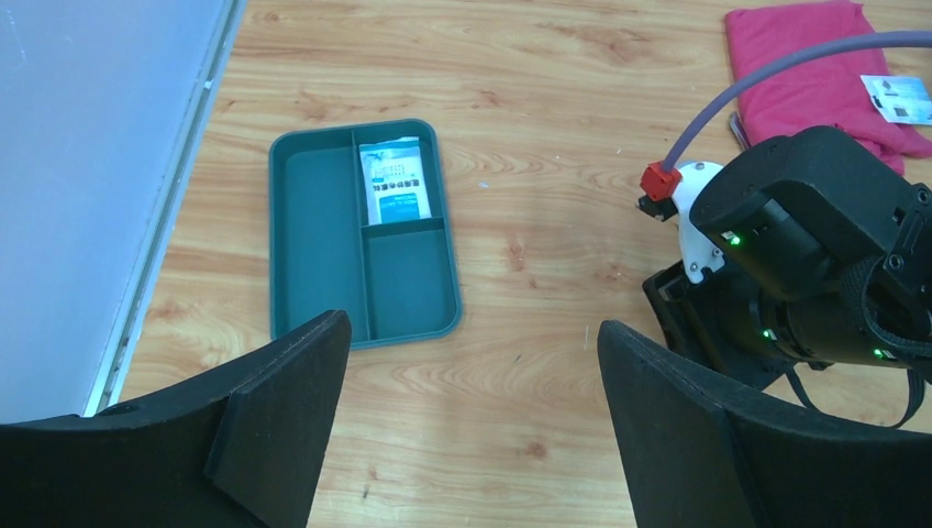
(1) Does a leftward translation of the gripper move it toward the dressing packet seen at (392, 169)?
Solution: Yes.
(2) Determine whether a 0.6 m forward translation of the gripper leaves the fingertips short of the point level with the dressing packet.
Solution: No.
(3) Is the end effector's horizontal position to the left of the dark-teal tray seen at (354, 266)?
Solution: No.
